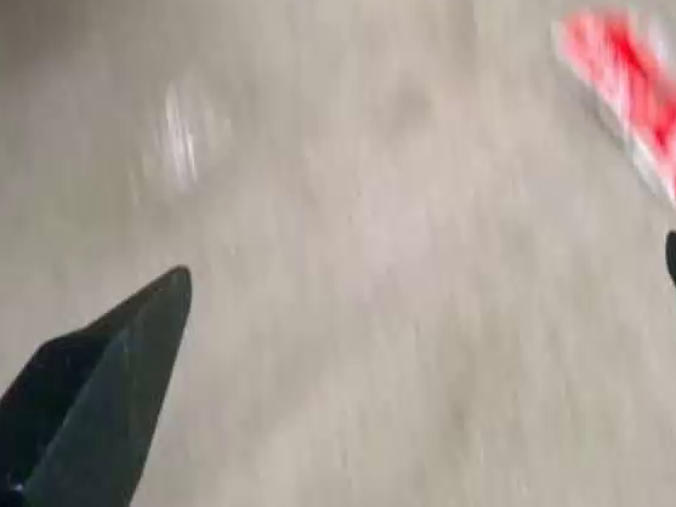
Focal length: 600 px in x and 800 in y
How far does the camera sit from the red-and-white snack wrapper located at [638, 97]? [cm] Digits only.
55.3
How far does the camera sit from the spot at [363, 399]? [cm] Digits only.
35.1
How far does the camera sit from the spot at [254, 206]? [cm] Digits only.
38.0
